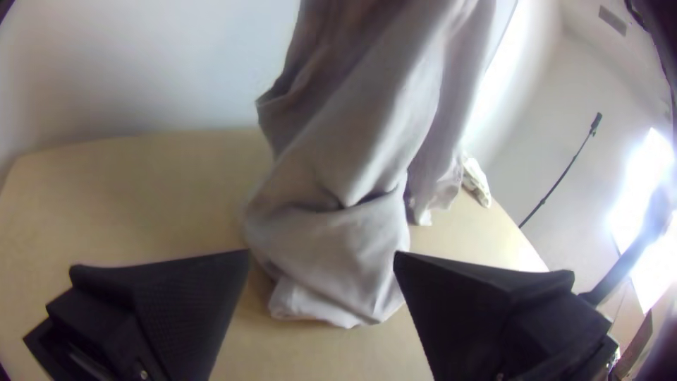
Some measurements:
(1) Give the 3D distance separating the surface at (511, 176) and the surface at (131, 95). Give it in millimetres. Spell it out.
Solution: Two thousand one hundred fifteen millimetres.
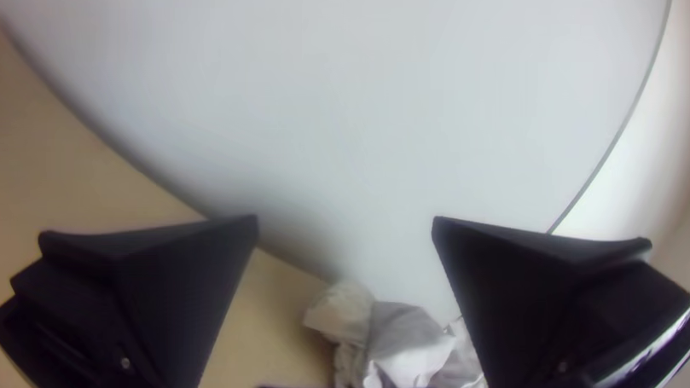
(2) Give the 3D distance separating the surface at (173, 217) and the surface at (495, 217). Give it in millimetres. Spell it out.
Solution: Six hundred nine millimetres.
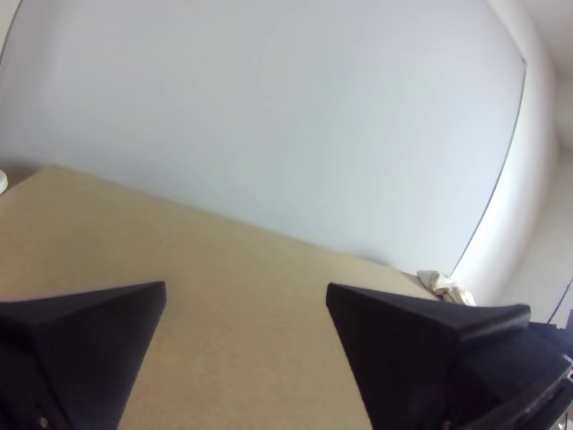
(3) Give the 3D distance separating the cloth @ (446, 287) and the surface at (440, 25). Give it in millimetres. Spell it out.
Solution: Eight hundred thirty-five millimetres.
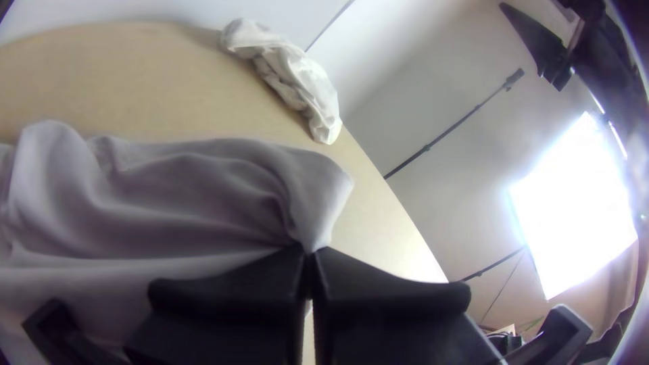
(4) Give the 3D distance separating the surface at (148, 49) and the surface at (392, 49). Give it in millimetres. Spell it out.
Solution: One thousand two hundred forty-six millimetres.
